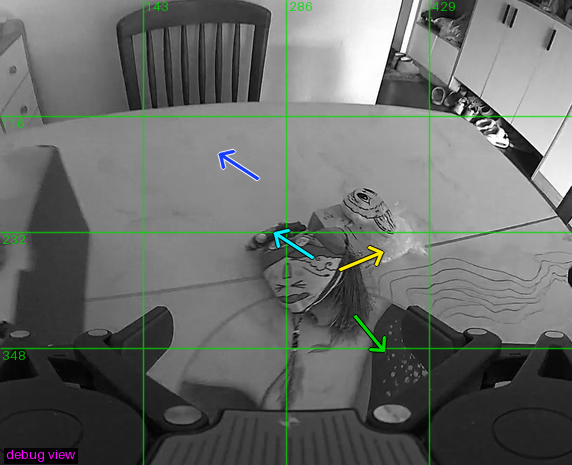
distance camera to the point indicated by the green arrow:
281 mm
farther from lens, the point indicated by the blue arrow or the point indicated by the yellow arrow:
the point indicated by the blue arrow
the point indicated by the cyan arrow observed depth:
315 mm
